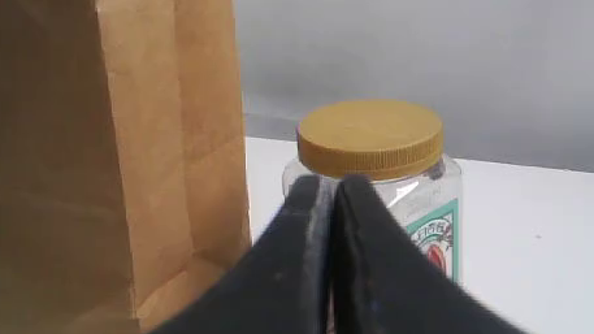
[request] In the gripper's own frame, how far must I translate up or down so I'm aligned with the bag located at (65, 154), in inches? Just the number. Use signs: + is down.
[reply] 3.6
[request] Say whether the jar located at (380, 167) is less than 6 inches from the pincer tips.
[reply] No
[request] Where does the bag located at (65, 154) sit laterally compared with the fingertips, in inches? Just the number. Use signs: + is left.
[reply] 5.5
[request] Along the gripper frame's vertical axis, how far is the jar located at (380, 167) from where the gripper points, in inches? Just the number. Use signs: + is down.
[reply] 4.0
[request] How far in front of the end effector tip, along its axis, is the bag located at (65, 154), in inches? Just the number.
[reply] 8.6
